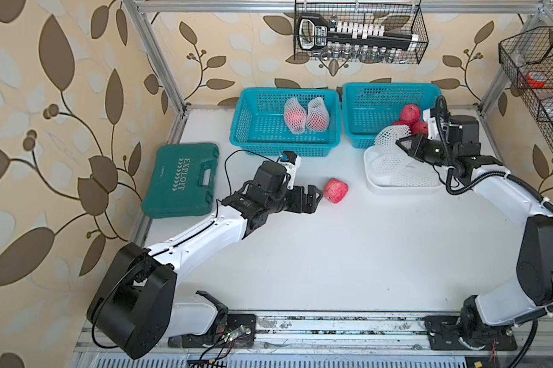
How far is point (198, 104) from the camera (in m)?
1.27
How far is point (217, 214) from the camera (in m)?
0.57
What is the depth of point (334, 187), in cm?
94.0
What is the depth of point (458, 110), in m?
1.22
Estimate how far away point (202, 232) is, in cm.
52.7
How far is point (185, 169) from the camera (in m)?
1.00
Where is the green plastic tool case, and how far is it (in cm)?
(182, 182), 96.5 cm
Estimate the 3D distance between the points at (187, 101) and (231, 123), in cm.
32.8
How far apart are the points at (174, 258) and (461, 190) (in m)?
0.52
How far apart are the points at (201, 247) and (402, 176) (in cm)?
67.0
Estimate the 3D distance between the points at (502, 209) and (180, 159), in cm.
88.2
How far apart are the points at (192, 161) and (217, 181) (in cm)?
10.2
